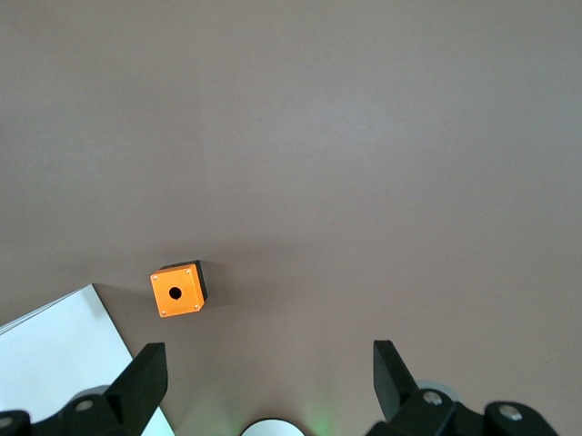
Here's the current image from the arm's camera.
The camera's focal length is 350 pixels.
the surface at 528,57 distance from viewpoint: 24 inches.
estimated depth of the surface at 229,172: 25 inches.
distance from camera to the surface at 370,341: 27 inches.
proximity winner the surface at 68,391 vs the surface at 265,94: The surface at 68,391.
camera-to-surface at 274,157 distance: 25 inches.
the surface at 199,271 camera range: 25 inches.
Distance (the surface at 370,341, the surface at 68,391): 20 inches.
